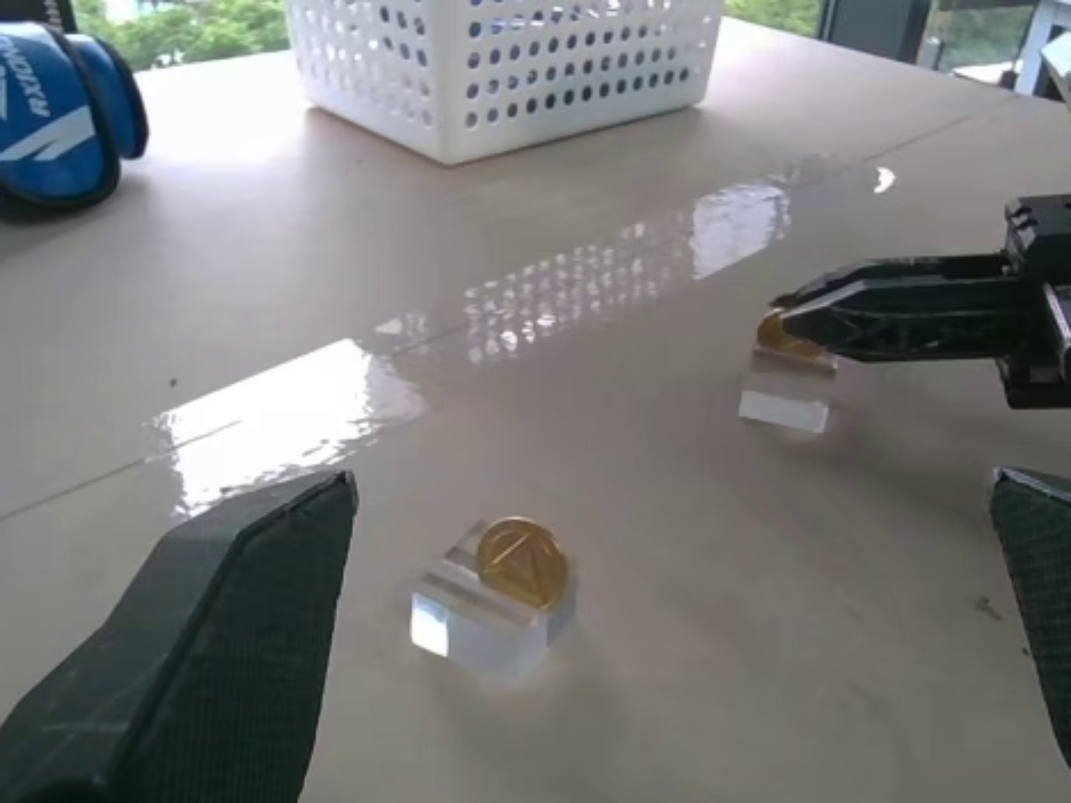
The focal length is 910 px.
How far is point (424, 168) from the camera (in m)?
0.477
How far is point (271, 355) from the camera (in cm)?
31.8
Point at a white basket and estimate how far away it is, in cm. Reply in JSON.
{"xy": [502, 12], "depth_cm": 45.4}
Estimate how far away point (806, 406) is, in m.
0.292
